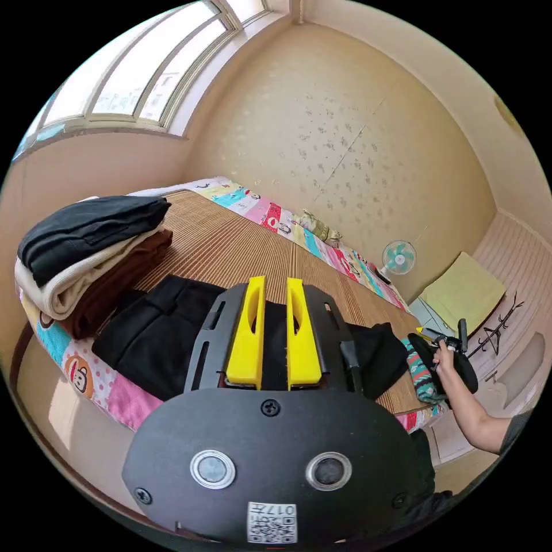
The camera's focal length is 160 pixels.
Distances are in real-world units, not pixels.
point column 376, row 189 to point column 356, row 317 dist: 1286 millimeters.
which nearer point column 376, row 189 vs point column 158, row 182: Point column 158, row 182.
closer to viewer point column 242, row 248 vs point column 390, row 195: Point column 242, row 248.
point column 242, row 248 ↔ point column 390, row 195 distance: 1512 millimeters.
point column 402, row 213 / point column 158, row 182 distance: 2240 millimeters.
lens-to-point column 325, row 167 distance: 1156 millimeters.
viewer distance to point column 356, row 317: 620 millimeters.
